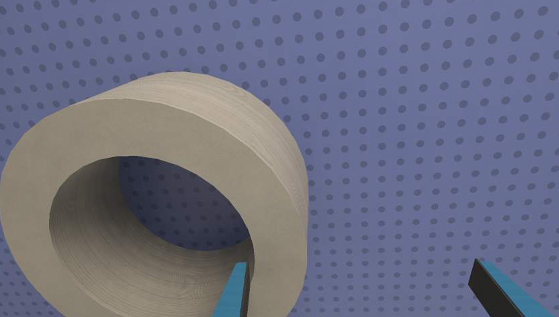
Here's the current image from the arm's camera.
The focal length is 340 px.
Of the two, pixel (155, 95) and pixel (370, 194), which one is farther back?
pixel (370, 194)
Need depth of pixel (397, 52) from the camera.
about 13 centimeters
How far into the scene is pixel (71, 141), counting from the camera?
about 11 centimeters
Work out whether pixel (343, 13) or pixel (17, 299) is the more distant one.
pixel (17, 299)
